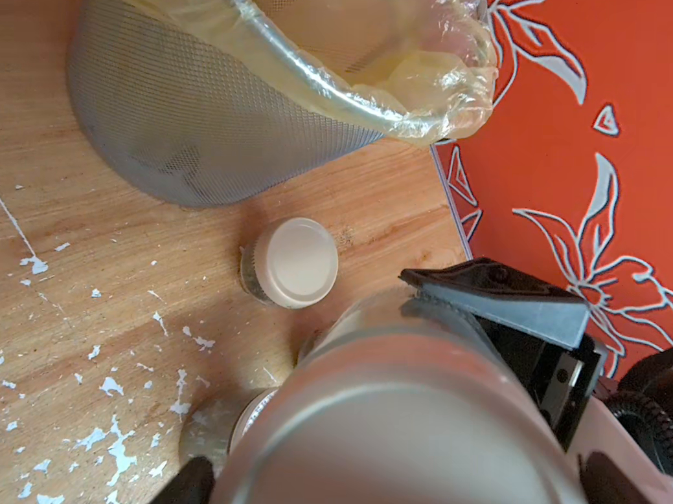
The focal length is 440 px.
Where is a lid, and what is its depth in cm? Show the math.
Pixel: (294, 253)
Edges: (281, 222), (312, 304)
Apparent size = √((312 - 281)² + (304 - 222)²) = 88 px
True size ≈ 7.9 cm
Distance from the camera = focal length × true size / apparent size = 440 × 7.9 / 88 = 39.5 cm
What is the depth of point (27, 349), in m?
0.327
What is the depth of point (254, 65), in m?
0.216
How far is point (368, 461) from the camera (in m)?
0.087
